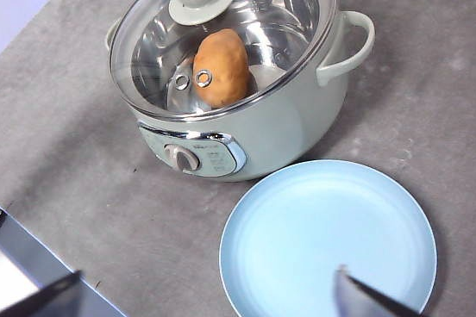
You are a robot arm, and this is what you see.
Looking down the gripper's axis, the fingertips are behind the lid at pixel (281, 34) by 40 cm.
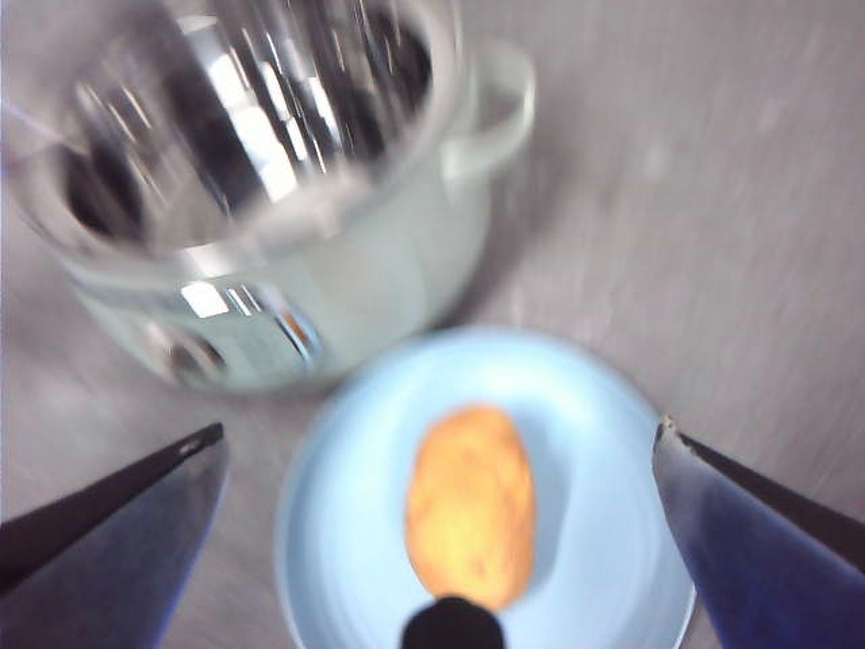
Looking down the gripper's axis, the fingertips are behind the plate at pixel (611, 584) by 11 cm.
